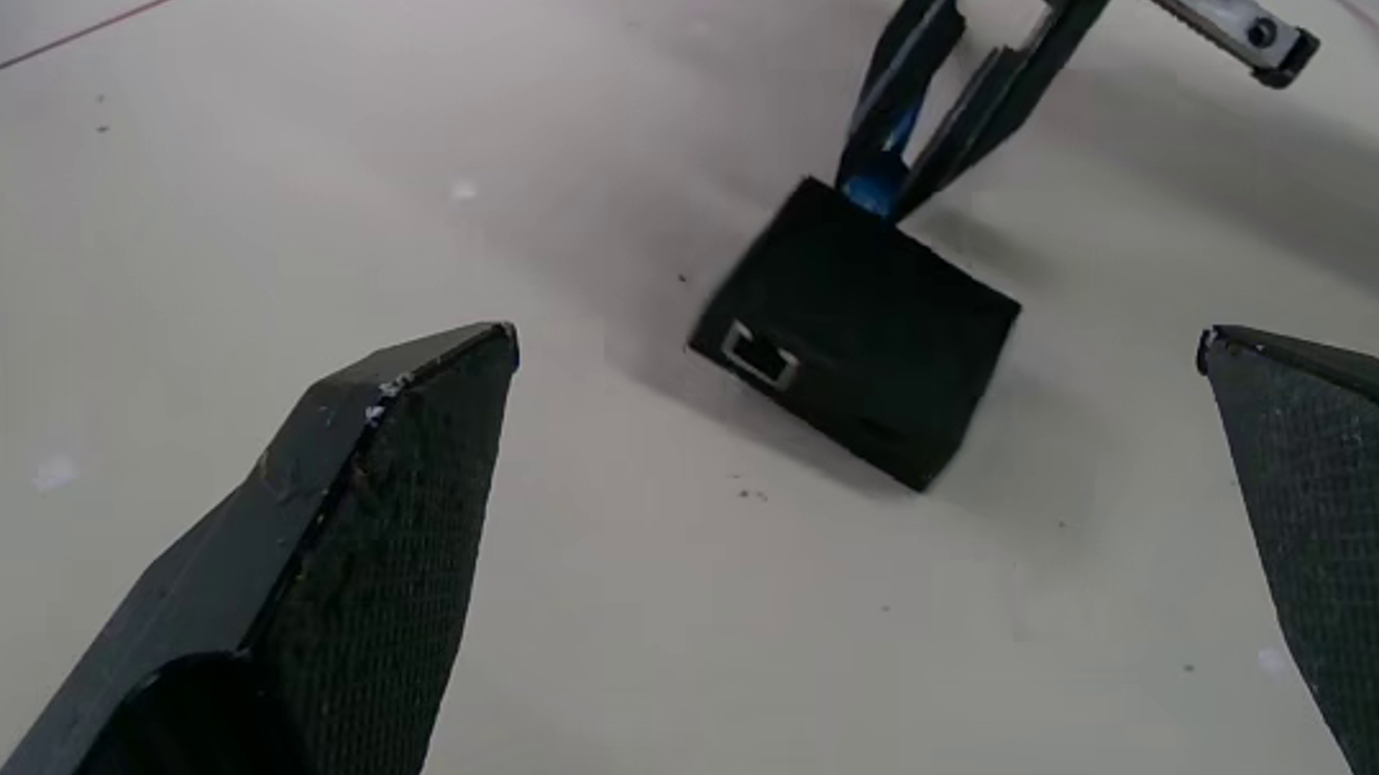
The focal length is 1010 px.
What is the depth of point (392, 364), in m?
0.085
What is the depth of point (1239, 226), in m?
0.273
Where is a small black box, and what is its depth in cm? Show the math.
Pixel: (837, 318)
Edges: (743, 259), (975, 403)
Size in pixels = sqrt((975 - 743)^2 + (403 - 259)^2) = 273 px
Actual size: about 5.5 cm
Distance from the camera = focal length * actual size / size in pixels = 1010 * 5.5 / 273 = 20.3 cm
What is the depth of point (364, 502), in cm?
6.8
